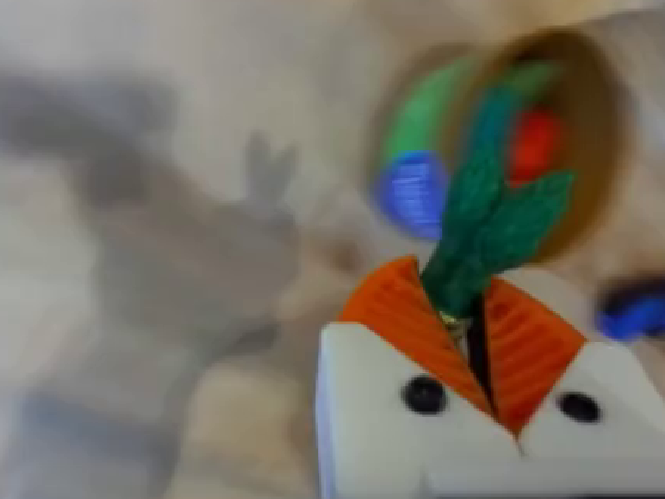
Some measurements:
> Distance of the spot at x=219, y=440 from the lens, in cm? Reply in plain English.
The depth is 36 cm.
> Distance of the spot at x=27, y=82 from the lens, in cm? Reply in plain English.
The depth is 28 cm.
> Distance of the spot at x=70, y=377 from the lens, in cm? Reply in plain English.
The depth is 31 cm.
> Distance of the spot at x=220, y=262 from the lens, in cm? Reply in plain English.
The depth is 35 cm.
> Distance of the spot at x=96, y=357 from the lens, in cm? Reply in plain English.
The depth is 32 cm.
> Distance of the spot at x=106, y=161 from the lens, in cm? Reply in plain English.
The depth is 31 cm.
